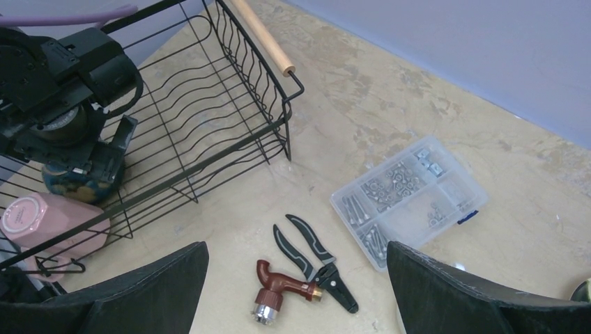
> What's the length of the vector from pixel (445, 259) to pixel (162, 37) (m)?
around 0.72 m
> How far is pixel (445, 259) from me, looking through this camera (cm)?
around 46 cm
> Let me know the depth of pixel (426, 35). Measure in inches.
around 22 in
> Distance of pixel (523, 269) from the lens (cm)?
around 44 cm
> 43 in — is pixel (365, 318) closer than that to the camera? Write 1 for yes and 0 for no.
1
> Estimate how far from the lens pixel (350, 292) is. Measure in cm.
around 45 cm
